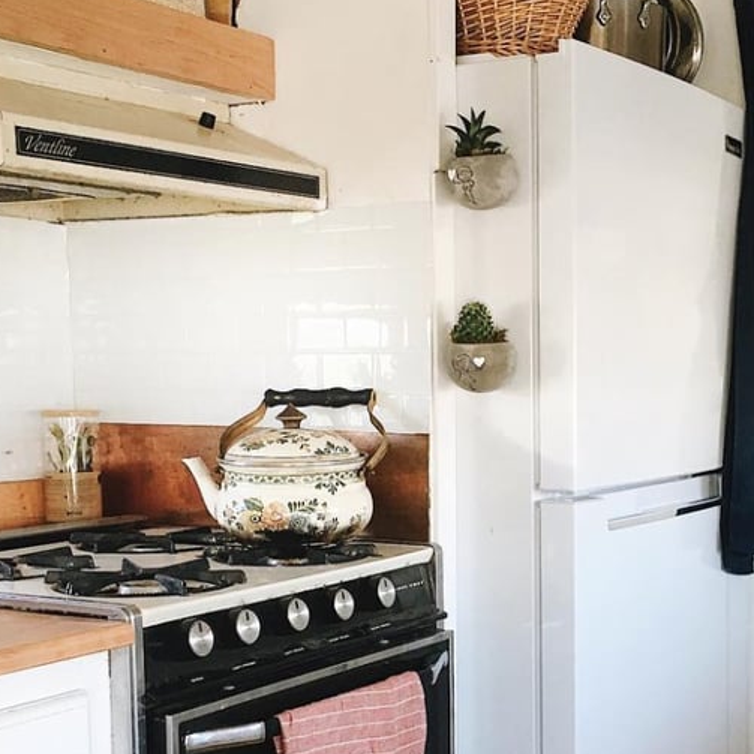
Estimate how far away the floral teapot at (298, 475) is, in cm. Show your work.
Endpoints: (182, 459), (382, 459)
Physical size ≈ 29.4 cm
Apparent size = 382 − 182 = 200 px
Focal length ≈ 1380 px
Distance = focal length × physical size / apparent size = 1380 × 29.4 / 200 = 202.9 cm
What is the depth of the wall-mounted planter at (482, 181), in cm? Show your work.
Endpoints: (445, 177), (518, 177)
Physical size ≈ 10.8 cm
Apparent size = 518 − 445 = 73 px
Distance = focal length × physical size / apparent size = 1380 × 10.8 / 73 = 204.2 cm
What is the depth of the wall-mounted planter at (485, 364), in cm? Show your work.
Endpoints: (446, 366), (514, 366)
Physical size ≈ 10.1 cm
Apparent size = 514 − 446 = 68 px
Distance = focal length × physical size / apparent size = 1380 × 10.1 / 68 = 205.0 cm
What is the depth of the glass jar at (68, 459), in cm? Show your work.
Endpoints: (69, 410), (74, 522)
Physical size ≈ 19.2 cm
Apparent size = √((74 − 69)² + (522 − 410)²) = 112 px
Distance = focal length × physical size / apparent size = 1380 × 19.2 / 112 = 236.6 cm
